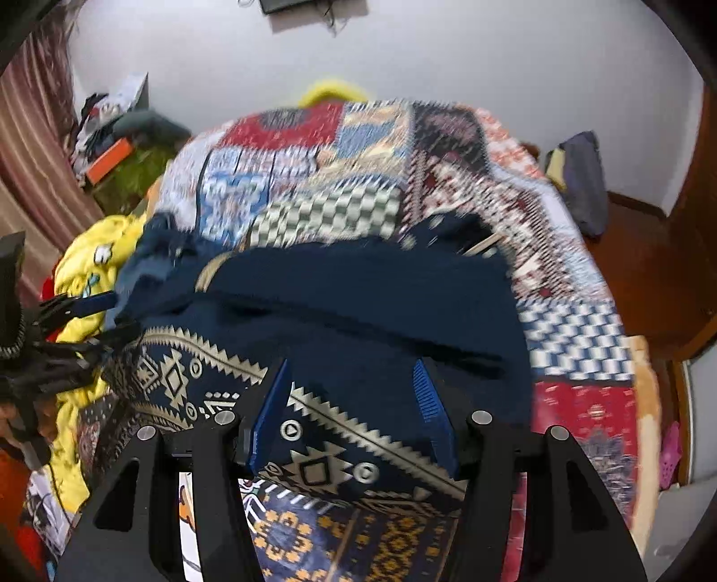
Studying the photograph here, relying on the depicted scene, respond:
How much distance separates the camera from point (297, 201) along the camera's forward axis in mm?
360

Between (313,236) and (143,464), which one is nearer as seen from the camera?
(143,464)

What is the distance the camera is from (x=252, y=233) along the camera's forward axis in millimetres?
374

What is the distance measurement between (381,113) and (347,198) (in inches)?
10.73

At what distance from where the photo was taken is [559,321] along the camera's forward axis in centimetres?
21.5

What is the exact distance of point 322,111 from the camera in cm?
50.5

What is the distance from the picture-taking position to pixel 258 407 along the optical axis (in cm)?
7.9

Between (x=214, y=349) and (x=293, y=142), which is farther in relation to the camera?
(x=293, y=142)

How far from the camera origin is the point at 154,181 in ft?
3.77

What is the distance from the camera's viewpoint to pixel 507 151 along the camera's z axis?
0.41 metres

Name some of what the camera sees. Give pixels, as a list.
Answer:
- garment [359,305]

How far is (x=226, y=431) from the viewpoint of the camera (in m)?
0.07

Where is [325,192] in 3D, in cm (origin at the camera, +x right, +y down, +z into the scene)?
(-3.3, -13.8, 35.0)

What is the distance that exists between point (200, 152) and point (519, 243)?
1.923 feet

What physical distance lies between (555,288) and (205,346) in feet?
1.14

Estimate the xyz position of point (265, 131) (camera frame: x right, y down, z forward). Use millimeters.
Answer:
(-175, -338, 476)

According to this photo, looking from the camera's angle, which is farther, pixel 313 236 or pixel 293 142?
pixel 293 142

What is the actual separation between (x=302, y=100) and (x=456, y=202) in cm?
111.3
